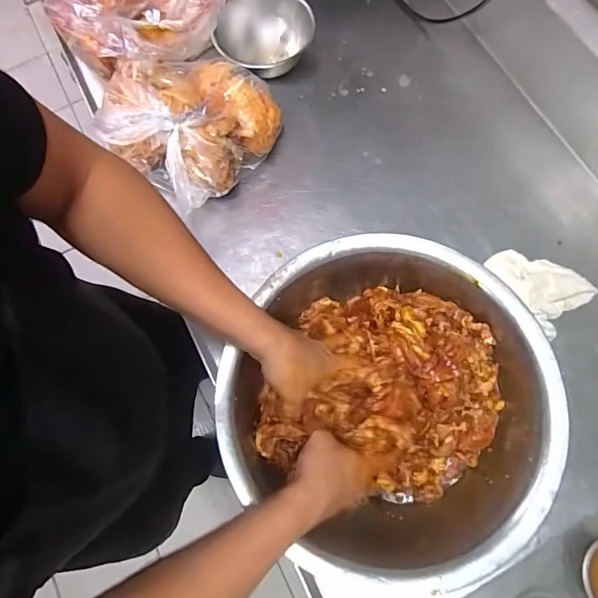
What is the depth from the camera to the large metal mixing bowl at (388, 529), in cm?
54.7
